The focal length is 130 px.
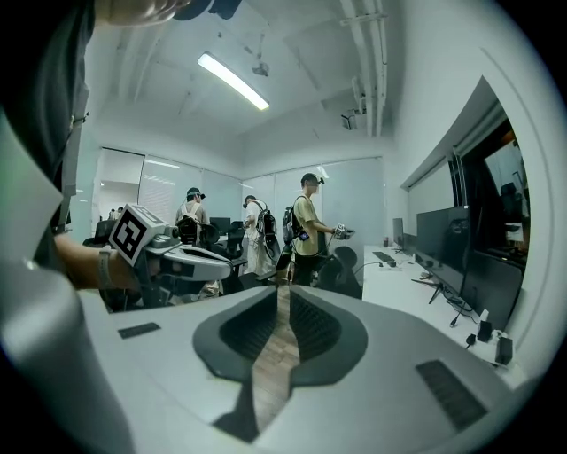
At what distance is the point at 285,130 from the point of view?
2.97 m

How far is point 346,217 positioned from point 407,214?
41.76 inches

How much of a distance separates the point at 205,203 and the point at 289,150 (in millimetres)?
2393

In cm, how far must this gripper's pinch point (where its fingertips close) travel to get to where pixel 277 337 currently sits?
149.5

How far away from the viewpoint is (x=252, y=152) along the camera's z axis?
359.2 centimetres

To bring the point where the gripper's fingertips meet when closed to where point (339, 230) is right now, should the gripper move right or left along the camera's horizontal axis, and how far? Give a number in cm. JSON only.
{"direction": "right", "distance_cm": 60.6}

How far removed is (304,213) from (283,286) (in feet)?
5.06

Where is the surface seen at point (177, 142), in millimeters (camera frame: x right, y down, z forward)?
(-2330, -1784, 2244)

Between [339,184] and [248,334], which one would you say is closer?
[248,334]

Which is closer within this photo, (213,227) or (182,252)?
(182,252)

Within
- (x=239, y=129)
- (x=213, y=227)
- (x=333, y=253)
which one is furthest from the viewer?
(x=239, y=129)

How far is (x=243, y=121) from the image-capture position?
2922 millimetres

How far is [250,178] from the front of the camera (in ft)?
12.12

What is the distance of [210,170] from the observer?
2986 mm

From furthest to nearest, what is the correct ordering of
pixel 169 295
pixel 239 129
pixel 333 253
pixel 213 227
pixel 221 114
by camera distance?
pixel 239 129, pixel 221 114, pixel 213 227, pixel 333 253, pixel 169 295

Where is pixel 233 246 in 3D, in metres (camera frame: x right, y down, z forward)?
(-1.083, 0.535, 2.817)

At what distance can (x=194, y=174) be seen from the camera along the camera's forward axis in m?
2.68

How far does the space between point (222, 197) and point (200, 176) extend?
770mm

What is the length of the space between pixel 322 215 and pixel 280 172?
1496 millimetres

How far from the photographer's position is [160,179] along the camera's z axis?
6.814ft

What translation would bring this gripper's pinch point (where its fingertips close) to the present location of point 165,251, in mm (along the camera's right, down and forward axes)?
(-163, -11, 48)

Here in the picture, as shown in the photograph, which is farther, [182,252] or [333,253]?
[333,253]

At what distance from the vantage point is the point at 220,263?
0.19 m

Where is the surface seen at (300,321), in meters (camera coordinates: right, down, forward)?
(0.014, 0.078, 0.091)

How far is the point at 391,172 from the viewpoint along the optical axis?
188.4cm

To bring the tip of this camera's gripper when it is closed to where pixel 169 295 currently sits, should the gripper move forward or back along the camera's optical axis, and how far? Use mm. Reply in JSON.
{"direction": "forward", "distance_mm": 61}

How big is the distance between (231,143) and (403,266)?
448.1 cm
